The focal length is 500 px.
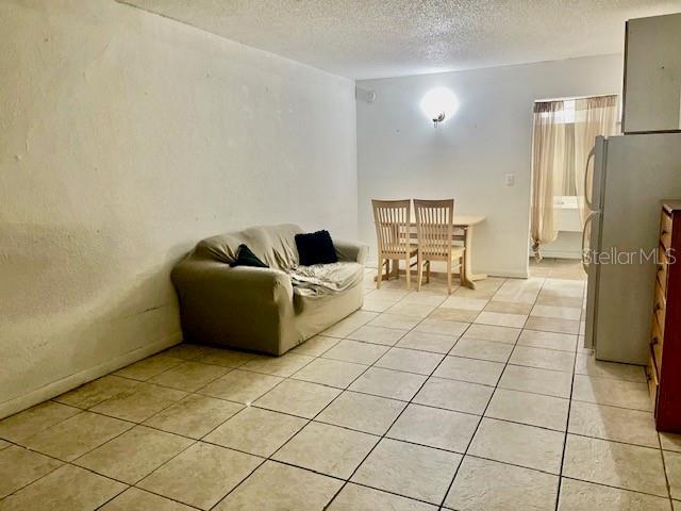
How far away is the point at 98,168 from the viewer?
3.05 meters

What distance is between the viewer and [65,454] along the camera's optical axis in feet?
7.54

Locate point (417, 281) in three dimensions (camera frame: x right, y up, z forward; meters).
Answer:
(0.82, -0.28, 5.35)

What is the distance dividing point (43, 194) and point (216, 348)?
1.54 metres

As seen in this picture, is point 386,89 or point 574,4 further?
point 386,89

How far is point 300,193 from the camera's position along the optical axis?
516cm

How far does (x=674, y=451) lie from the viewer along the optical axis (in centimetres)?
222

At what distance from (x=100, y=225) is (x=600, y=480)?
2.93 metres

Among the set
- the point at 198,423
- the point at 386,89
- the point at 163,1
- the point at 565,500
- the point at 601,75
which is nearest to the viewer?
the point at 565,500

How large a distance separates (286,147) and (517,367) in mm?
2937

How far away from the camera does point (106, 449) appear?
232 cm

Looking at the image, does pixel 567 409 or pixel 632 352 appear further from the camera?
pixel 632 352

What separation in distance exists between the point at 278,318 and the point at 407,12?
226 centimetres

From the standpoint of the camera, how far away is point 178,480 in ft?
6.82

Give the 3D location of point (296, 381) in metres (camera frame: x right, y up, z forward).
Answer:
(-0.27, -0.76, 3.04)

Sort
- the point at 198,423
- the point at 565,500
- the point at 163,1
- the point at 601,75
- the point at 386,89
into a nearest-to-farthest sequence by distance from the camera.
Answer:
the point at 565,500 < the point at 198,423 < the point at 163,1 < the point at 601,75 < the point at 386,89

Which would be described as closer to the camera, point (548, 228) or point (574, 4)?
point (574, 4)

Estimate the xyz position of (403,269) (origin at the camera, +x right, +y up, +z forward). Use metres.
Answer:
(0.76, -0.17, 6.05)

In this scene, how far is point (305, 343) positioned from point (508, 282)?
2854 mm

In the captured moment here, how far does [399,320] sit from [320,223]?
69.5 inches

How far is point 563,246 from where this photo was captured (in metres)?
6.88

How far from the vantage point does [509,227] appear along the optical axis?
5.72m

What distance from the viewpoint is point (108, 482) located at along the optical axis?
2074 mm
